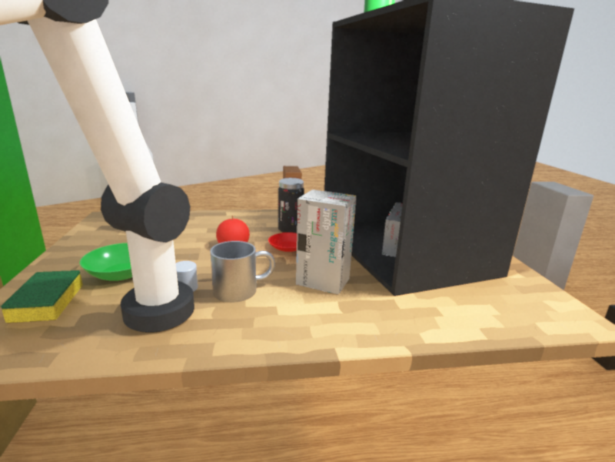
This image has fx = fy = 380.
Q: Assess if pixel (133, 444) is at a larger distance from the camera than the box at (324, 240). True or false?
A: true
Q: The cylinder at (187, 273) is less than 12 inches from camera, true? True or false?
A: false
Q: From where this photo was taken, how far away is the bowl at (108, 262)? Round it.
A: 30 inches
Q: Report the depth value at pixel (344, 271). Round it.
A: 28 inches
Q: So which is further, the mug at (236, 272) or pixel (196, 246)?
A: pixel (196, 246)
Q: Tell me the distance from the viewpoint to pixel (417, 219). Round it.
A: 26 inches
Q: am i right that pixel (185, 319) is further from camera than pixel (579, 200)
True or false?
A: false
